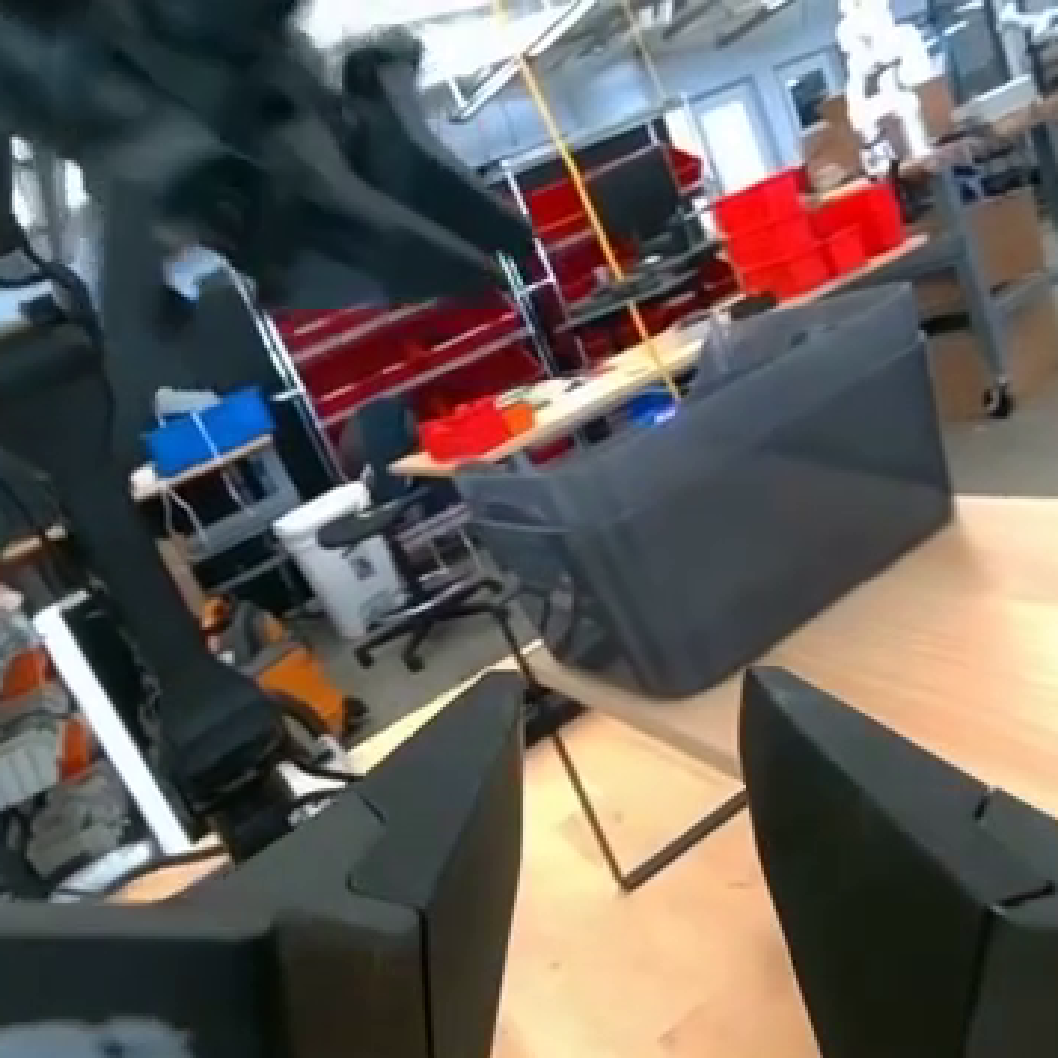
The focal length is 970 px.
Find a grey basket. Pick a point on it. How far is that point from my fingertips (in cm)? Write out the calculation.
Where the fingertips would meet: at (629, 702), depth ≈ 10.9 cm
Grey basket: at (741, 491), depth ≈ 37.1 cm
Ahead = object depth - fingertip depth = 37.1 - 10.9 = 26.2 cm
Right of the fingertips ≈ 6.9 cm
Down from the fingertips ≈ -3.7 cm
Total distance = √(ahead² + right² + down²) = √(26.2² + 6.9² + (-3.7)²) = 27.3 cm
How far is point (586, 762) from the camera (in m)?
0.66
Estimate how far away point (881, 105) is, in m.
3.02
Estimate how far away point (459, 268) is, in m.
0.31
